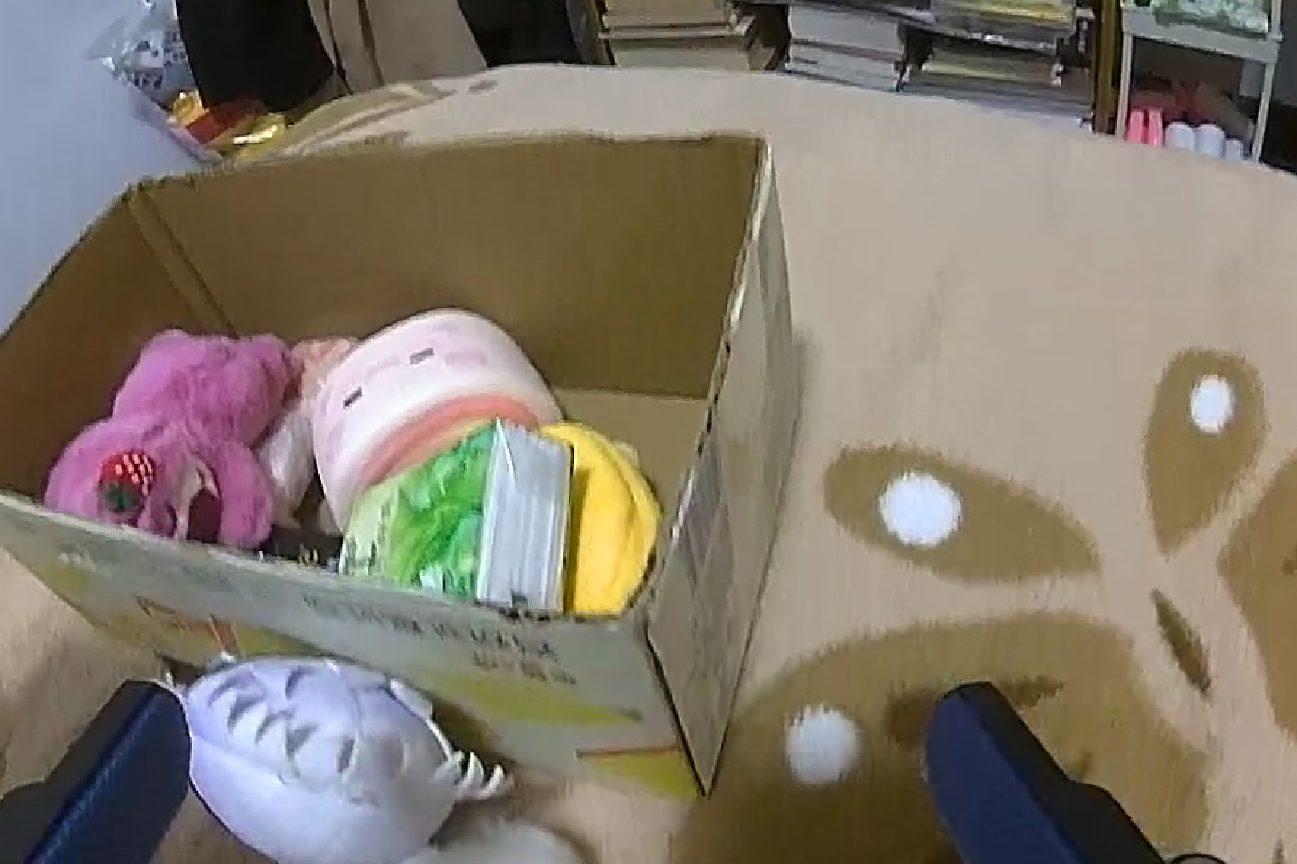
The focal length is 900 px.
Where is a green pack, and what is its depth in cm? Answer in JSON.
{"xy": [439, 518], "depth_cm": 20.1}
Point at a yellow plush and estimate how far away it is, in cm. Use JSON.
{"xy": [614, 511], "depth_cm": 21.9}
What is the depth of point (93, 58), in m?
1.09
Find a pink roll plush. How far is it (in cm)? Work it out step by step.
Location: (418, 380)
Opposite edges: (312, 451), (521, 349)
Apparent size = sqrt((521 - 312)^2 + (451 - 349)^2) = 233 px
True size ≈ 7.4 cm
Distance = focal length * true size / apparent size = 900 * 7.4 / 233 = 28.6 cm
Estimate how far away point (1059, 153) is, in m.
0.39
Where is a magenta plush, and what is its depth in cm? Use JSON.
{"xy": [178, 438], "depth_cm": 26.1}
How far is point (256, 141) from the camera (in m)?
1.18
